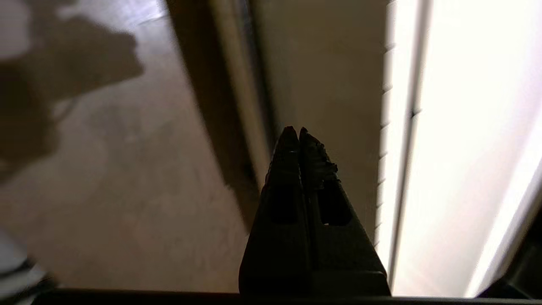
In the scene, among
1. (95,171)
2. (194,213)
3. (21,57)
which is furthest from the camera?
(194,213)

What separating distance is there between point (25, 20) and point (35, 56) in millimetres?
46

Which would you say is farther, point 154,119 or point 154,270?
point 154,270

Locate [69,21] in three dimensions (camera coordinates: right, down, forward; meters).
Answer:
(-0.298, -0.194, 0.398)

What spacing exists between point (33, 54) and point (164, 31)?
0.188m

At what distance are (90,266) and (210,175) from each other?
1.032 feet

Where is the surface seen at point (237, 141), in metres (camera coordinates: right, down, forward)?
(-0.078, -0.027, 0.618)

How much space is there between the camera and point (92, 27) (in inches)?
16.27

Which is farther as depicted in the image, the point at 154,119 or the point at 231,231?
the point at 231,231

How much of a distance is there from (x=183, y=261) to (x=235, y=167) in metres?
0.283

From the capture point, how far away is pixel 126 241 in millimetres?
594

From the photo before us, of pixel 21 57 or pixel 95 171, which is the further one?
pixel 95 171

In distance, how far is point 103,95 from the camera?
0.457 meters

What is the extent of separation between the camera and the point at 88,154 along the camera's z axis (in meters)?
0.486

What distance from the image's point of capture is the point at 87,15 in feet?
1.328

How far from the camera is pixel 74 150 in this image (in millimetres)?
472

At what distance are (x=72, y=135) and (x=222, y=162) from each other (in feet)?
0.928

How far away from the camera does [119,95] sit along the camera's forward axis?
0.470m

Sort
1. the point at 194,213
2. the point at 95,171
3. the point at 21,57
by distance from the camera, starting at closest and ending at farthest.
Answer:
the point at 21,57 < the point at 95,171 < the point at 194,213

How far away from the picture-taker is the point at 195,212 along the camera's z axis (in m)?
0.647

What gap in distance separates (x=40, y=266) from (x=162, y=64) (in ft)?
1.498

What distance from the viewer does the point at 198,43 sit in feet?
1.618

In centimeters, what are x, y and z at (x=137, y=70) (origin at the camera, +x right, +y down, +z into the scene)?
(-23.1, -14.3, 46.6)
